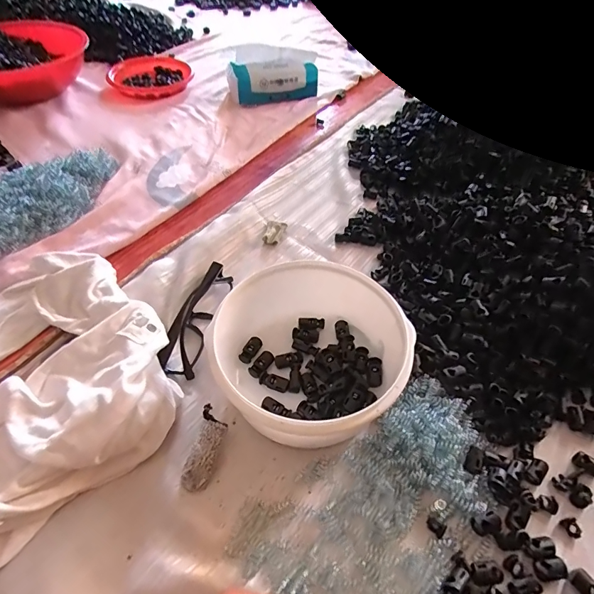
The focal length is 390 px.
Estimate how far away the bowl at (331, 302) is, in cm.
34.4
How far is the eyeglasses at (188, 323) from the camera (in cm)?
40.2
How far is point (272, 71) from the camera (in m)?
0.703
